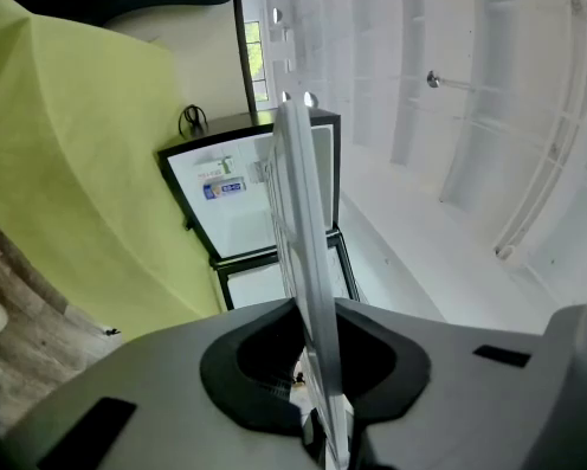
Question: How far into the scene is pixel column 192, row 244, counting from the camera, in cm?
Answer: 52.9 centimetres

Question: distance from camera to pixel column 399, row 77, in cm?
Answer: 192.8 centimetres

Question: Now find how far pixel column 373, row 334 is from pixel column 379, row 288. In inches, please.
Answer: 143.5 inches

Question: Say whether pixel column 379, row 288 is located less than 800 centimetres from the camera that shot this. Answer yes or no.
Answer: yes

